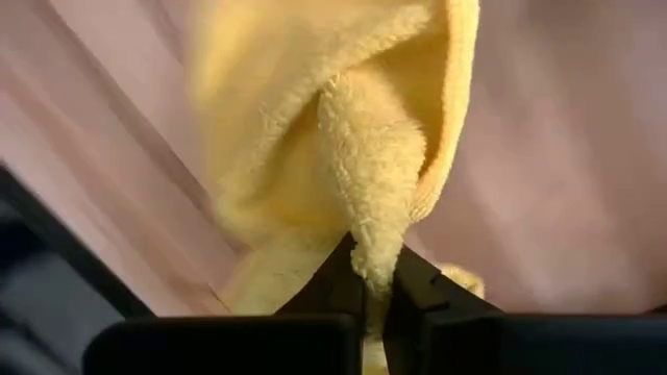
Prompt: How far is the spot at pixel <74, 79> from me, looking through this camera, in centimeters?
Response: 17.7 centimeters.

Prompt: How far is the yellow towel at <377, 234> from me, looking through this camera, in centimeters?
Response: 7.9 centimeters.

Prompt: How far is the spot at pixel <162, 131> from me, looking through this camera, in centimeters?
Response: 18.6 centimeters.

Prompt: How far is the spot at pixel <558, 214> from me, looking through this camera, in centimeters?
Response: 19.4 centimeters.

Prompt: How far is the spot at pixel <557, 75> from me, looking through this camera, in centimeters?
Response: 16.4 centimeters.

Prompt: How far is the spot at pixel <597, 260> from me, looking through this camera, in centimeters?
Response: 20.3 centimeters.

